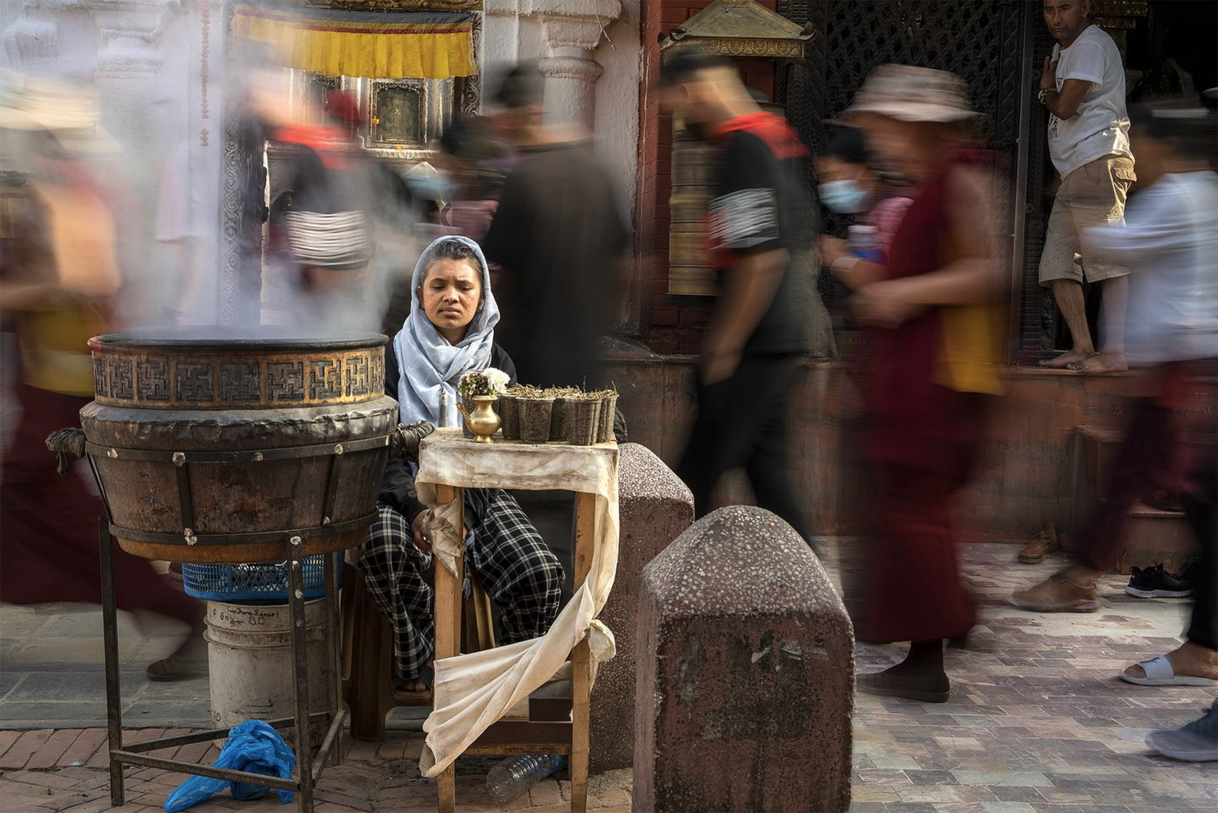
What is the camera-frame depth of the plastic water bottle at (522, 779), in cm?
396.7
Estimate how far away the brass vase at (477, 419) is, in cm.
362.1
